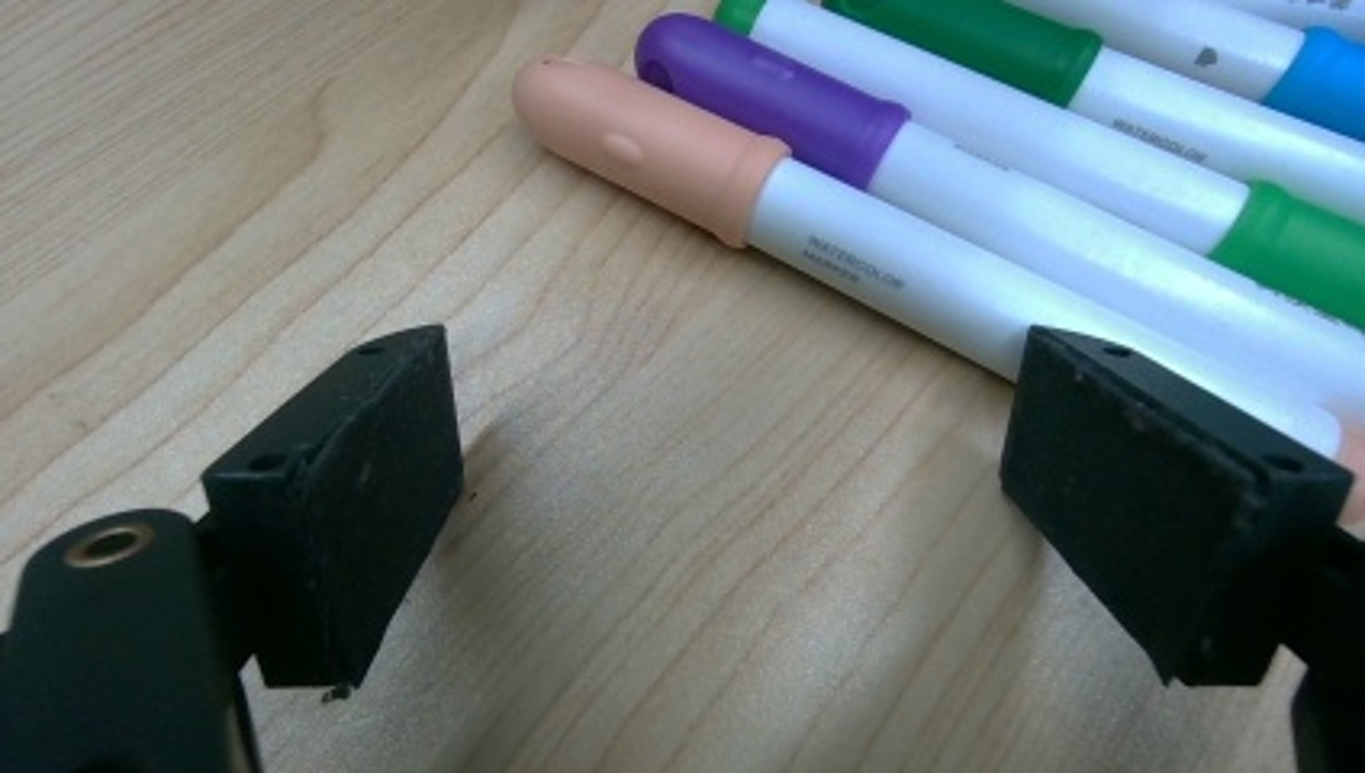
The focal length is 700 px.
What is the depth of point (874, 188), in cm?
10.7
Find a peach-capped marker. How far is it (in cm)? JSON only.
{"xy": [719, 172], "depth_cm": 10.5}
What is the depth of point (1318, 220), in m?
0.101
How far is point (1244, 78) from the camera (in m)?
0.117
